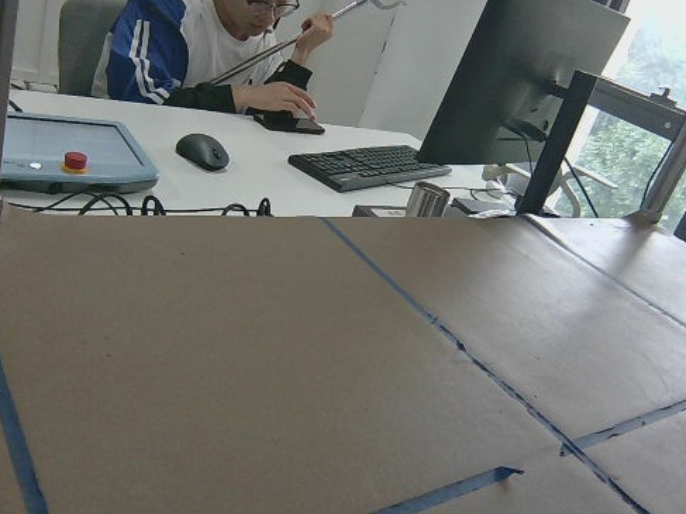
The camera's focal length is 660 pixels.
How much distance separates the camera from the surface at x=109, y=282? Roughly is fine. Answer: 55 cm
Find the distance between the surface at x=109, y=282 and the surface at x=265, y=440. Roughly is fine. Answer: 21 cm
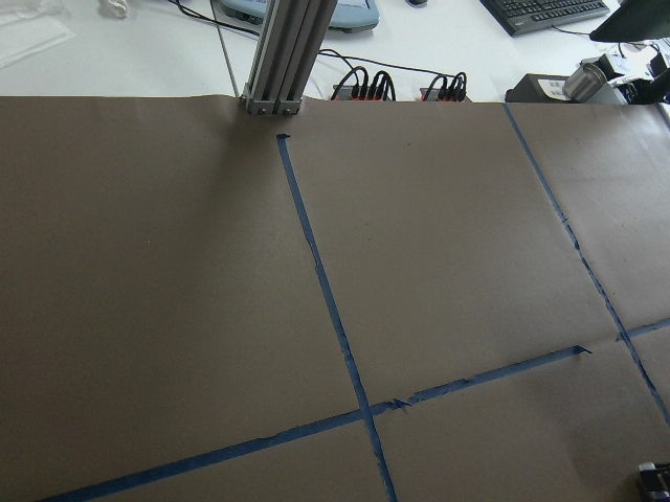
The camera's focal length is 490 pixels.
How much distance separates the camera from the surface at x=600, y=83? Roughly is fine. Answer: 91 cm
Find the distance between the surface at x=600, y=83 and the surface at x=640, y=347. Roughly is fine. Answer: 52 cm
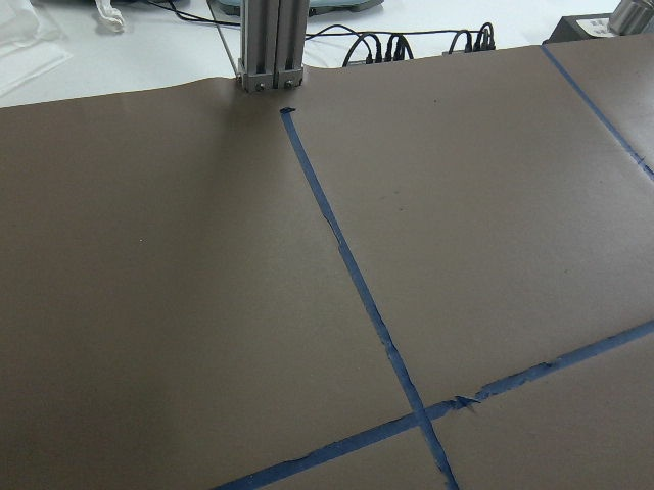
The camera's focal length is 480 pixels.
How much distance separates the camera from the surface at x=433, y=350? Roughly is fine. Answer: 40 cm
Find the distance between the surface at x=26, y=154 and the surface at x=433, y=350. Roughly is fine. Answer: 41 cm
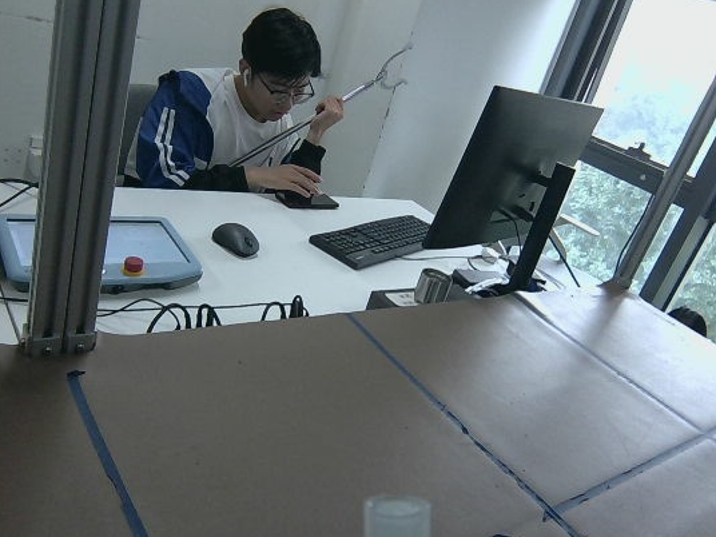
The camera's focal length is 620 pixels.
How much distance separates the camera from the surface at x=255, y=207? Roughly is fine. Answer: 149 cm
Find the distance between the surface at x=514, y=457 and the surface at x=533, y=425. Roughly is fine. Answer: 9 cm
